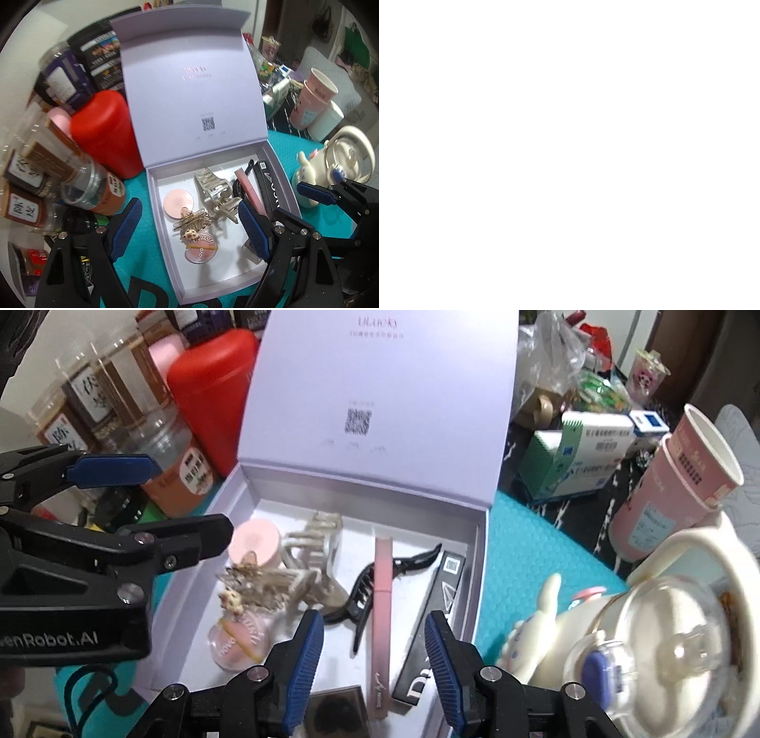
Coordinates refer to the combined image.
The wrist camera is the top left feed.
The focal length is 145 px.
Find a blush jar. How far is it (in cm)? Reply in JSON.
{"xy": [201, 251], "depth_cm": 20.1}
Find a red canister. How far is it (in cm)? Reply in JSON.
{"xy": [102, 132], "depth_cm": 16.3}
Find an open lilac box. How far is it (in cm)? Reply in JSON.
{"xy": [154, 201], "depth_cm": 21.0}
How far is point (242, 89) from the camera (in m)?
0.211
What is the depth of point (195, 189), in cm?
26.1
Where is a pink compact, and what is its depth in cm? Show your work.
Pixel: (179, 201)
Edges: (165, 212), (190, 193)
Apparent size = sqrt((190 - 165)**2 + (212 - 193)**2) = 31 px
Real size ~ 5.2 cm
Distance from the camera = focal length * real size / apparent size = 145 * 5.2 / 31 = 24.3 cm
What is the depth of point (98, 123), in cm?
15.8
